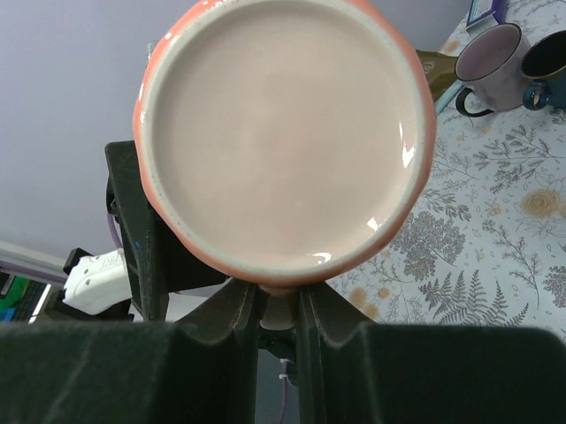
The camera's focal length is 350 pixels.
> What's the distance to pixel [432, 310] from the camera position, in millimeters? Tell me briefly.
Pixel [432, 310] has a depth from the camera of 480 mm.
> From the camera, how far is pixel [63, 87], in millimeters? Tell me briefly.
In this image, the depth of pixel [63, 87] is roughly 611 mm.
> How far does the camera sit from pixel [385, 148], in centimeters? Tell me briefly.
From the lens, pixel [385, 148] is about 8.6 cm away.
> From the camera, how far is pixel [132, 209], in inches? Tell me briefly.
The z-distance from the camera to pixel [132, 209] is 7.5 in.
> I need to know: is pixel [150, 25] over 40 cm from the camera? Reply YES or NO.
YES
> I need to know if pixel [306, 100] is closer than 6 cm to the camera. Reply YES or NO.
NO
